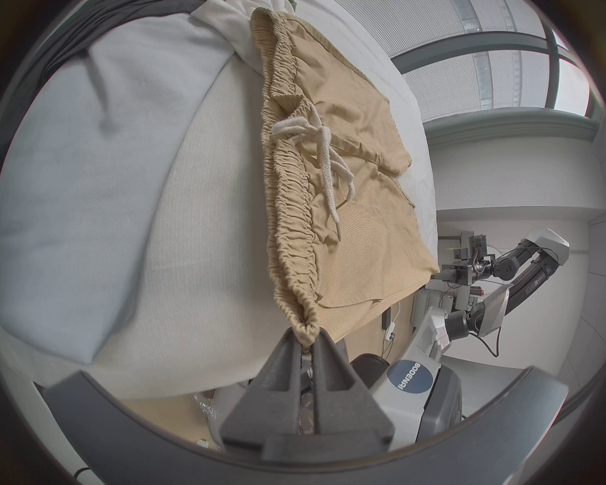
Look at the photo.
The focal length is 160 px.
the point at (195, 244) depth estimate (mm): 112
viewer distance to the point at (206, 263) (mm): 118
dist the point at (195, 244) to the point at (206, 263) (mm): 17
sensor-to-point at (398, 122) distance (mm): 428
